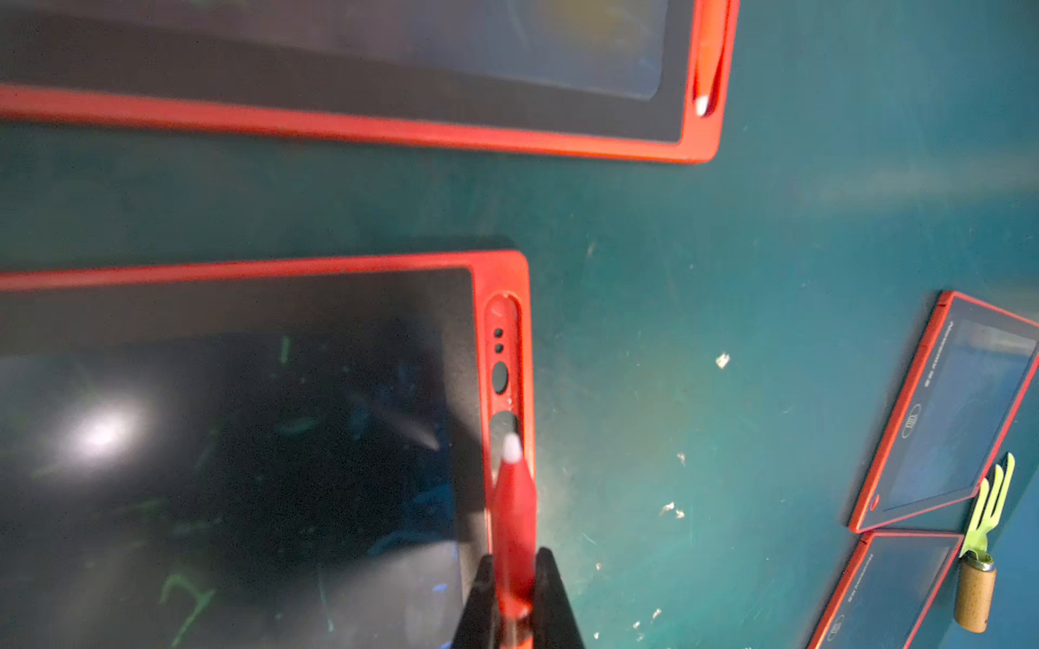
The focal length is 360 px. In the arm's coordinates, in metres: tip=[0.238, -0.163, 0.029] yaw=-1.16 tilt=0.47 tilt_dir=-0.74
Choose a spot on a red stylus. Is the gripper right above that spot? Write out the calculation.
Red stylus: at (515, 505)
Spot straight below the gripper: (494, 526)
Offset right in the image: about -0.003 m
Offset up in the image: about 0.022 m
Image right, in the arm's axes = (cos(yaw), sin(yaw)) = (cos(-1.16), sin(-1.16)) = (0.399, -0.917)
Image up, in the arm's axes = (-sin(yaw), cos(yaw)) = (0.917, 0.399)
Move = offset right * image right + offset up * image up = -0.003 * (0.399, -0.917) + 0.022 * (0.917, 0.399) = (0.019, 0.012) m
Target = tip + move = (0.238, -0.163) + (0.019, 0.012) = (0.257, -0.151) m
Distance to move = sqrt(0.019^2 + 0.012^2) = 0.022 m
Lined up (within 0.02 m)? 0.022 >= 0.02, so no
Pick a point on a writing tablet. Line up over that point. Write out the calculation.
Writing tablet: at (226, 315)
Spot straight below the gripper: (494, 526)
Offset right in the image: about -0.053 m
Offset up in the image: about 0.063 m
Image right, in the arm's axes = (cos(yaw), sin(yaw)) = (cos(-1.16), sin(-1.16)) = (0.399, -0.917)
Image up, in the arm's axes = (-sin(yaw), cos(yaw)) = (0.917, 0.399)
Move = offset right * image right + offset up * image up = -0.053 * (0.399, -0.917) + 0.063 * (0.917, 0.399) = (0.037, 0.074) m
Target = tip + move = (0.238, -0.163) + (0.037, 0.074) = (0.275, -0.089) m
Distance to move = sqrt(0.037^2 + 0.074^2) = 0.083 m
Lined up before the move (within 0.02 m)? 0.083 >= 0.02, so no
